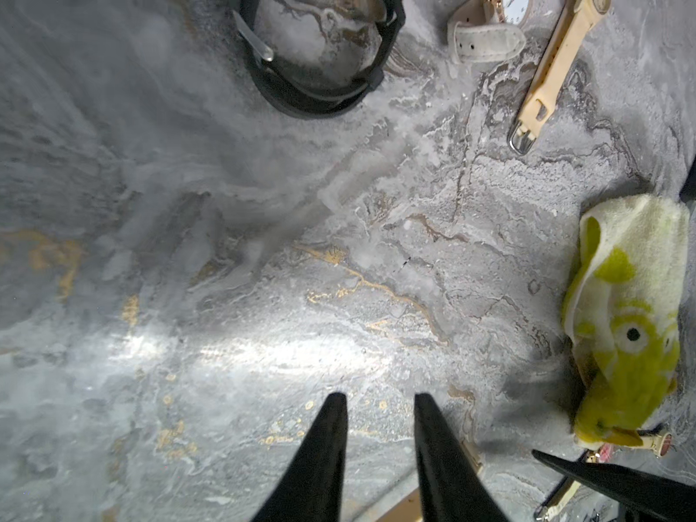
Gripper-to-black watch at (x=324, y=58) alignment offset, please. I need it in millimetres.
26 to the left, 99 up
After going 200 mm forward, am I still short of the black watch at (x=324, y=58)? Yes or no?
no
